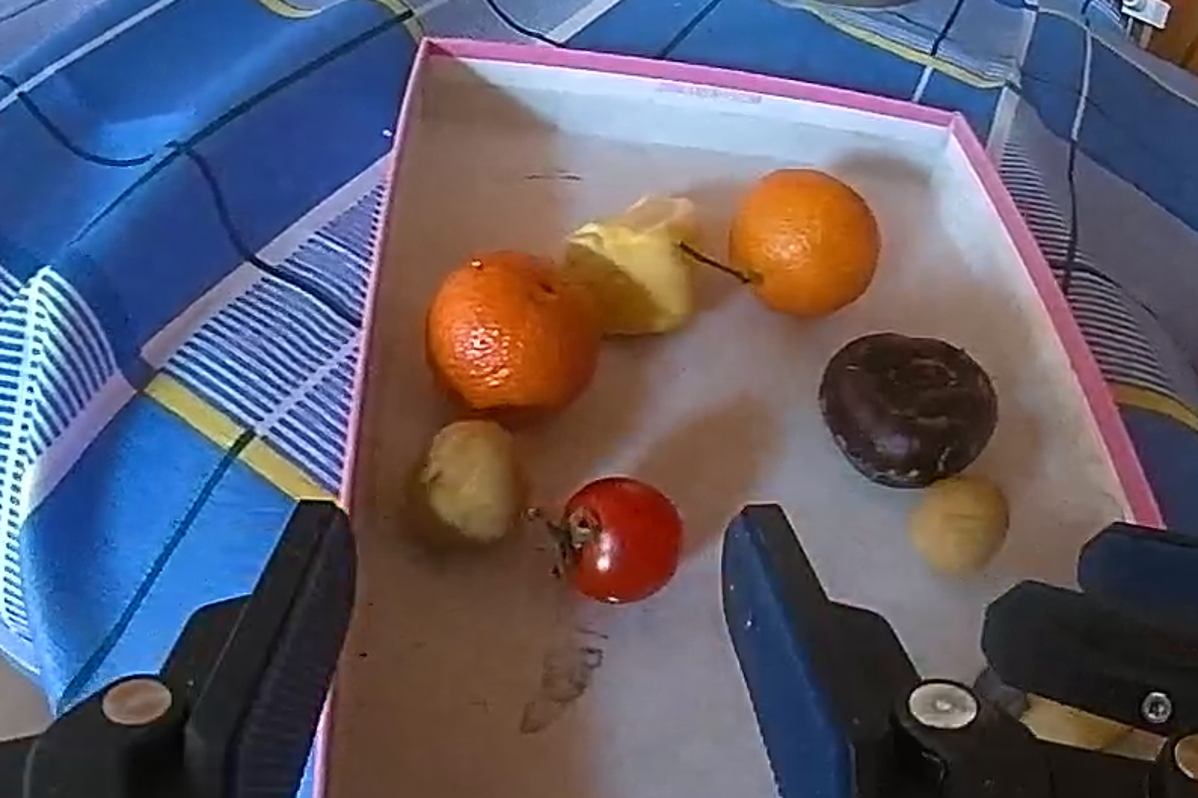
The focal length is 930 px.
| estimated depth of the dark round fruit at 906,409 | 20.4 centimeters |
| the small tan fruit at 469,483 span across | 2.2 centimeters |
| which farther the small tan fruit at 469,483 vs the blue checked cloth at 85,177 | the blue checked cloth |
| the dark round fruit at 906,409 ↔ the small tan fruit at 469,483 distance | 10.4 centimeters |
